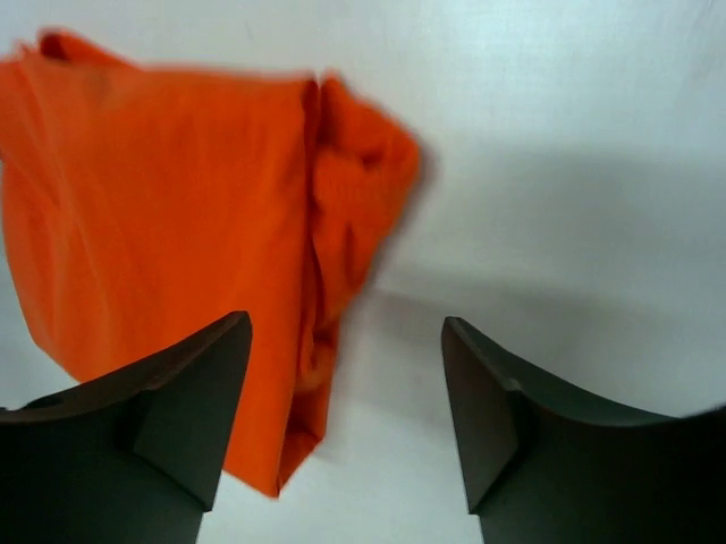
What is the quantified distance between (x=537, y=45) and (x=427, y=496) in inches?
8.61

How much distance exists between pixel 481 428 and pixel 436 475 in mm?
148

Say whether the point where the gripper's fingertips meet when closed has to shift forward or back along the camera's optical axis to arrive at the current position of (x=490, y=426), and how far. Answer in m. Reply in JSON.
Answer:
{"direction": "back", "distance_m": 0.055}

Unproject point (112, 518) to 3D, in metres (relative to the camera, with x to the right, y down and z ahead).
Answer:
(-0.042, 0.040, 0.073)

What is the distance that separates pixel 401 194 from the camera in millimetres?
181

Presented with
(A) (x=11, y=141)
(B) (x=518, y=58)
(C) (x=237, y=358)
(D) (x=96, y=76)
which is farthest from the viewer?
(A) (x=11, y=141)

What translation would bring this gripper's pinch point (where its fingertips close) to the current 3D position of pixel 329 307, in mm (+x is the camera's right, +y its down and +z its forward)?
(-9, -3, 53)

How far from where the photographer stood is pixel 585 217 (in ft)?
0.537

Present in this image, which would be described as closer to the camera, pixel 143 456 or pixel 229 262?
pixel 143 456

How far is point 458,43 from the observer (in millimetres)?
166

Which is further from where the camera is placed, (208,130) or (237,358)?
(208,130)

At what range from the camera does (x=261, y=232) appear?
7.28 inches

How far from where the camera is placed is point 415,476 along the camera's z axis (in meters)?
0.237

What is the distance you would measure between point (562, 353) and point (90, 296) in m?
0.250

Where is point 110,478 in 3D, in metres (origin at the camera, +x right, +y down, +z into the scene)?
(-0.039, 0.031, 0.068)

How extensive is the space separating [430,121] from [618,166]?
0.071 m

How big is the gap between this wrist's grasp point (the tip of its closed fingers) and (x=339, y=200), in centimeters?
5.7

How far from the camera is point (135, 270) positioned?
222 mm

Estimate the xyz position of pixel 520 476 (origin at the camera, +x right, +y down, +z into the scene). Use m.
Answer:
(0.028, 0.035, 0.077)

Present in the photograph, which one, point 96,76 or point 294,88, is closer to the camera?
point 294,88

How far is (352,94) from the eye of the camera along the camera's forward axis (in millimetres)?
187

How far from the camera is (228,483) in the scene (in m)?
0.316

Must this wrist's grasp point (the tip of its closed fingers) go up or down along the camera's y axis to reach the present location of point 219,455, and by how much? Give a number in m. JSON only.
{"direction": "down", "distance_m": 0.032}

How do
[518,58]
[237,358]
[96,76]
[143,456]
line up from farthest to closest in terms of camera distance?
[96,76], [518,58], [237,358], [143,456]

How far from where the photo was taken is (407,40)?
0.173 meters

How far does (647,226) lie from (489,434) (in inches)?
4.30
